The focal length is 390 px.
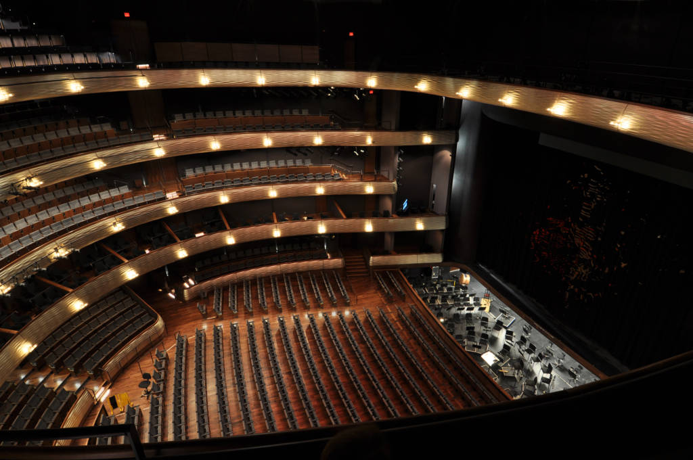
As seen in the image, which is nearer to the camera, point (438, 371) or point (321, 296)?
point (438, 371)

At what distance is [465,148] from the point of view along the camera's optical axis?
47.6 feet

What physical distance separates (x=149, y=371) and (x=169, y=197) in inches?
222

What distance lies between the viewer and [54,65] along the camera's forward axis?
10633 millimetres

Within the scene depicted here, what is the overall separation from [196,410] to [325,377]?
3.47m

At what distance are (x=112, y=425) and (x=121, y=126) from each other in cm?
1492

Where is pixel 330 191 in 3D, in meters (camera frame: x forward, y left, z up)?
(15.41, 0.63, 1.54)

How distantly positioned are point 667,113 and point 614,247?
14.6 feet

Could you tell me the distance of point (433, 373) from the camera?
11234 millimetres

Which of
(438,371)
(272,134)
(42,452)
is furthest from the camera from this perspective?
(272,134)

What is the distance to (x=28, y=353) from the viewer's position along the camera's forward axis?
8.91 meters

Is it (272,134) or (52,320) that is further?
(272,134)

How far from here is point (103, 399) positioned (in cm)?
971

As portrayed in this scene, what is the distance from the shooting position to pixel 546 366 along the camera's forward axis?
39.8 ft

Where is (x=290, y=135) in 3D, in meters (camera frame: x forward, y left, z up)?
(14.62, 2.10, 3.54)

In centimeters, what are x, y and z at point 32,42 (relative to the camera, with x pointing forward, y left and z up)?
(1161, 935, 560)

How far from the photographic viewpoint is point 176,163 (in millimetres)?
15000

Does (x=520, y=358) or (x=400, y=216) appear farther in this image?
(x=400, y=216)

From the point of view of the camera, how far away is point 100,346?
1068 centimetres

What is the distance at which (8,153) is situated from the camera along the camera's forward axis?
35.2 ft

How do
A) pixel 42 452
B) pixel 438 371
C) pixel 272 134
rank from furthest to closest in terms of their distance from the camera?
1. pixel 272 134
2. pixel 438 371
3. pixel 42 452

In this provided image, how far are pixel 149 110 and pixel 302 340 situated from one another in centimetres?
983

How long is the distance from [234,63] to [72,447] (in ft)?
46.1
